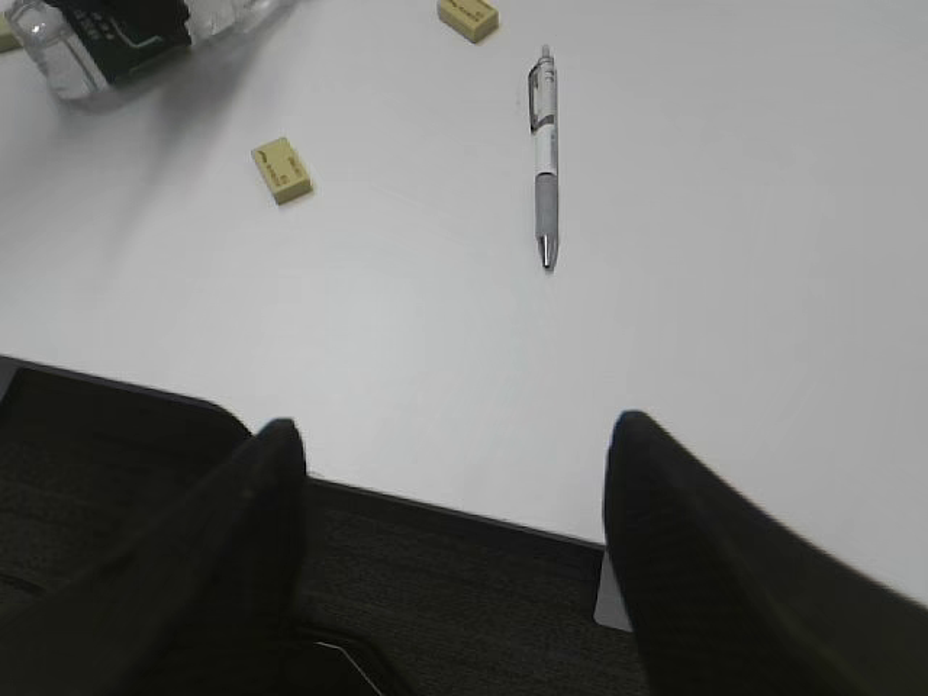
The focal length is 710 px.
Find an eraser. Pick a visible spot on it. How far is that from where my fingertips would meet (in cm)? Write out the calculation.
Where the fingertips would meet: at (460, 470), depth ≈ 12.1 cm
Eraser: at (284, 174), depth ≈ 38.4 cm
Forward = object depth − fingertip depth = 38.4 − 12.1 = 26.3 cm
Right of the fingertips ≈ -9.7 cm
Down from the fingertips ≈ -10.4 cm
Distance = √(forward² + right² + down²) = √(26.3² + (-9.7)² + (-10.4)²) = 29.9 cm
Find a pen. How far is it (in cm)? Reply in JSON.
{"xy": [543, 79], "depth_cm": 41.0}
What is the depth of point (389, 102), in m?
0.416
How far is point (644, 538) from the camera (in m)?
0.102
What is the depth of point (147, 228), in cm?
38.6
